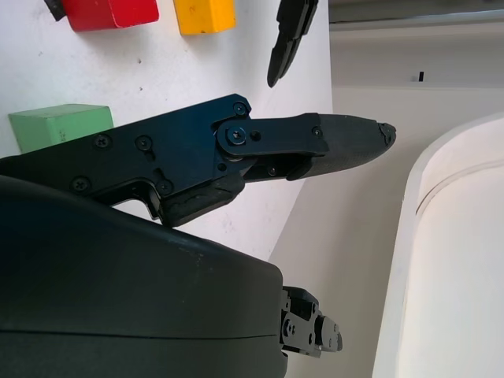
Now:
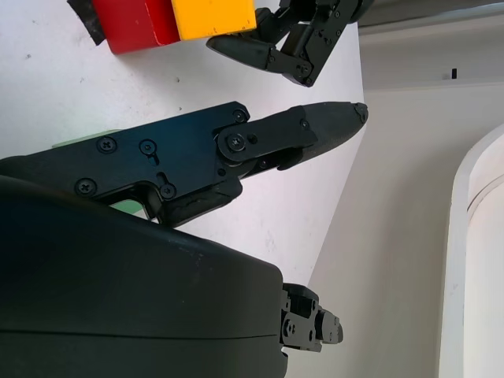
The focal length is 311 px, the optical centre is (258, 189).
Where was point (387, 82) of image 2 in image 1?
[359, 79]
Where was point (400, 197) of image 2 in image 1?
[361, 190]
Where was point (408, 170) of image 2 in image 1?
[371, 165]
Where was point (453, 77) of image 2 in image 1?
[420, 80]
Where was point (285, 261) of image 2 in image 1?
[243, 242]
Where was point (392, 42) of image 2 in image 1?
[368, 40]
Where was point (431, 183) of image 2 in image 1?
[390, 178]
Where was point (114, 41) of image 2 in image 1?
[75, 18]
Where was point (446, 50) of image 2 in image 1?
[416, 53]
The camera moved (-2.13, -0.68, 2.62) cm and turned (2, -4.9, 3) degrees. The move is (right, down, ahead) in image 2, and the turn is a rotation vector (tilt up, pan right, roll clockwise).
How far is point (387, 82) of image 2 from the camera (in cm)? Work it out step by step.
Same point in image 1: (359, 79)
Lens distortion: small
Without the rotation = (359, 79) rotated by (-2, 4.9, -3) degrees = (382, 82)
Disparity in x = 382 − 387 = -5 px, too small to triangulate
Estimated depth ≈ 189.2 cm
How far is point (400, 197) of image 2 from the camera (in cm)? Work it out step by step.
Same point in image 1: (361, 190)
Lens distortion: small
Without the rotation = (361, 190) rotated by (-2, 4.9, -3) degrees = (392, 195)
Disparity in x = 392 − 400 = -8 px, too small to triangulate
Estimated depth ≈ 115.4 cm
